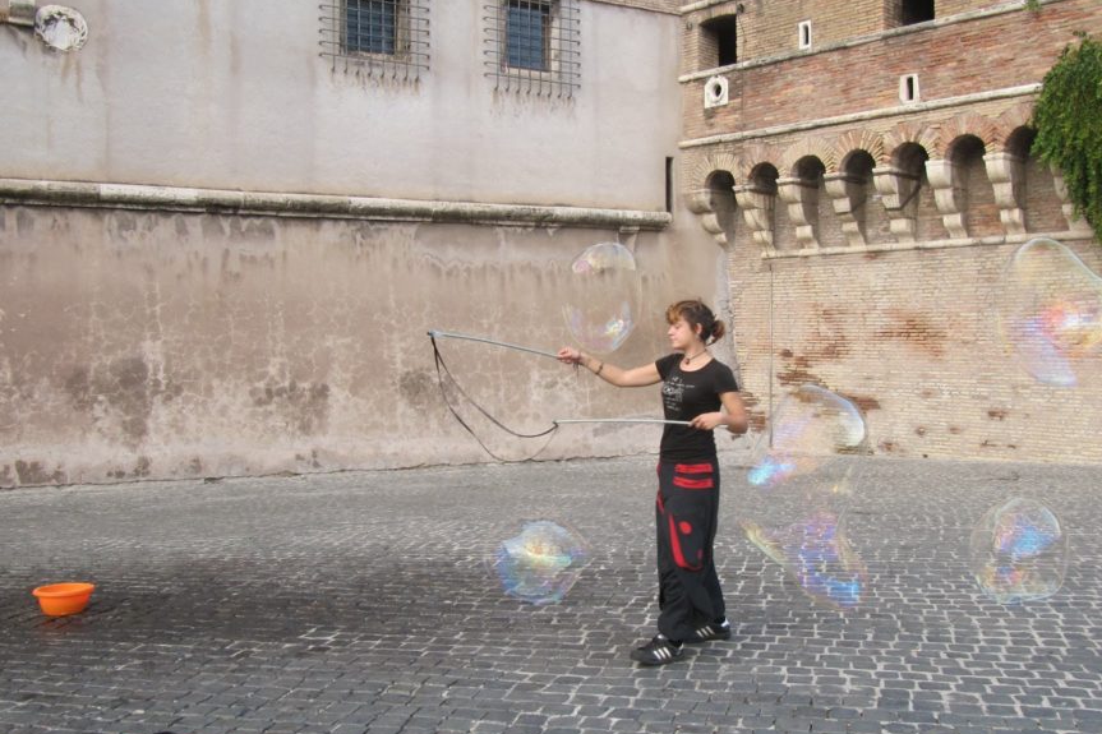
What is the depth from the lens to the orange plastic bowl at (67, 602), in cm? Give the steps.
Edges: (32, 595), (95, 587)
Physical size across the view ~ 36.3 cm
Size in the image = sqrt((95 - 32)**2 + (595 - 587)**2) = 64 px
Focal length ~ 1070 px
Depth = focal length * physical size / size in the image = 1070 * 36.3 / 64 = 606.9 cm
